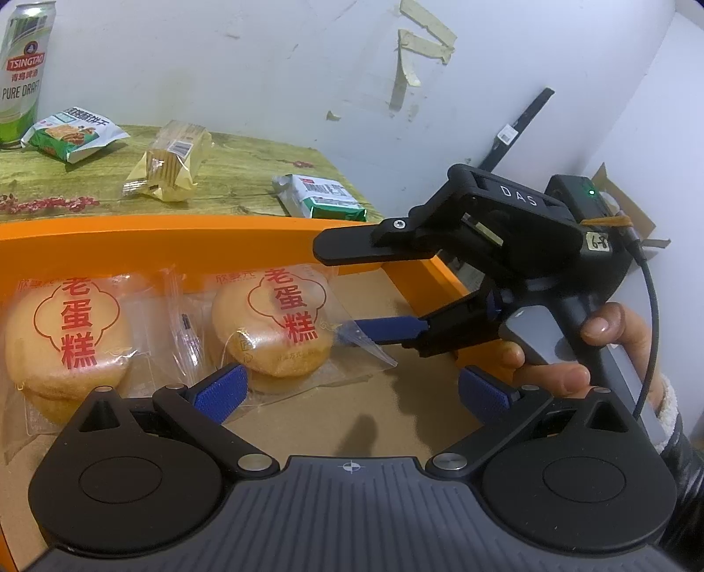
### What's the depth of pixel 359,474 in this frame?
A: 12 cm
B: 3 cm
C: 6 cm
D: 1 cm
C

### Any idea how far pixel 382,119 is from pixel 545,272?
A: 92 cm
B: 50 cm
C: 308 cm
D: 168 cm
B

### What distance separates pixel 545,272 from the camera?
A: 8 cm
B: 16 cm
B

### How long would a straight line from pixel 313,130 to pixel 514,285 be?
A: 328 cm
B: 169 cm
C: 87 cm
D: 45 cm
D

